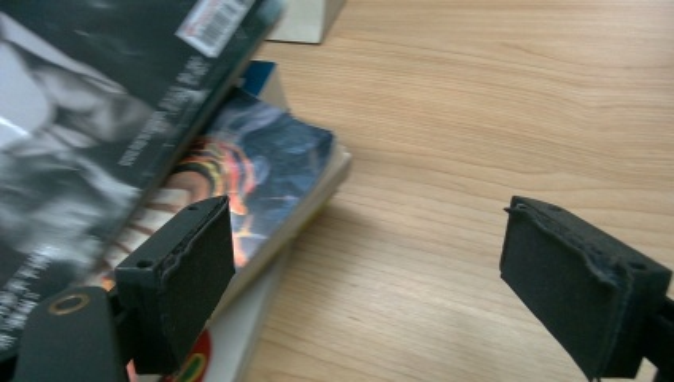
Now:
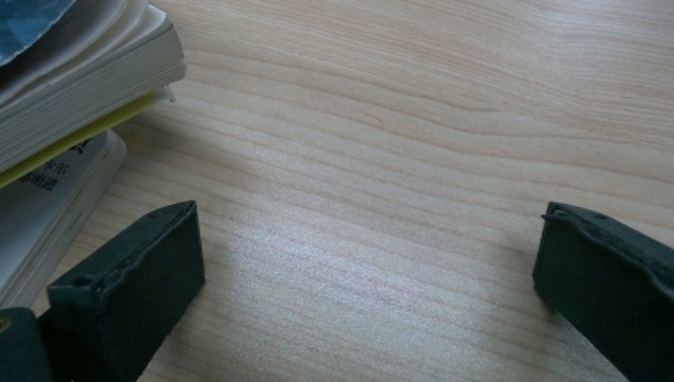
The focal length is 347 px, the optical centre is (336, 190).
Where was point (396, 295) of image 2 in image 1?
[491, 305]
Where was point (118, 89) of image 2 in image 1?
[325, 196]
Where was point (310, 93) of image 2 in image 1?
[413, 170]
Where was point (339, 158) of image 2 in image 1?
[439, 215]
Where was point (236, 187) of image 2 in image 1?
[375, 239]
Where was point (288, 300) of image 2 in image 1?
[421, 310]
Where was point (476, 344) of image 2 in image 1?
[548, 335]
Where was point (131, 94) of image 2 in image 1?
[329, 196]
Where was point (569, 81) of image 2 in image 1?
[605, 144]
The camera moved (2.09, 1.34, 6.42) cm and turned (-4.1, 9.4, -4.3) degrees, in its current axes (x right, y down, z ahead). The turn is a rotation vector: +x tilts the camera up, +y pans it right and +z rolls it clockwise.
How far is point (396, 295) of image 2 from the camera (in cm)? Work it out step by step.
Same point in image 1: (491, 305)
Lens distortion: small
Without the rotation = (491, 305) rotated by (4.1, -9.4, 4.3) degrees = (417, 281)
Parallax in x = 417 - 396 = 21 px
Pixels from centre = 417 - 336 = 81 px
Depth = (focal length × move right - pixels from centre × move ahead) / parallax = (347 × 2.09 - 81 × 6.42) / 21 = (725.23 - 520.02) / 21 = 205.21 / 21 = 9.8 cm
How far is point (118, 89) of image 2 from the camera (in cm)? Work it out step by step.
Same point in image 1: (325, 196)
Lens distortion: small
Without the rotation = (325, 196) rotated by (4.1, -9.4, 4.3) degrees = (268, 168)
Parallax in x = 268 - 118 = 150 px
Pixels from centre = 268 - 336 = -68 px
Depth = (focal length × move right - pixels from centre × move ahead) / parallax = (347 × 2.09 - (-68) × 6.42) / 150 = (725.23 - (-436.56)) / 150 = 1161.79 / 150 = 7.7 cm
